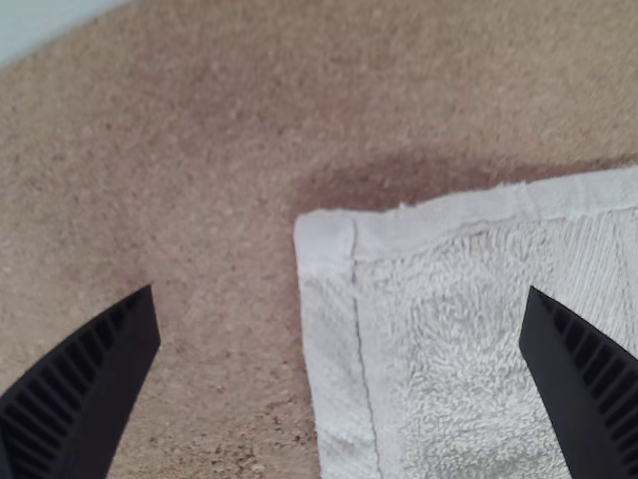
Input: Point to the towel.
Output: (456, 343)
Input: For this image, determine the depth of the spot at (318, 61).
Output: 12.8 centimeters.
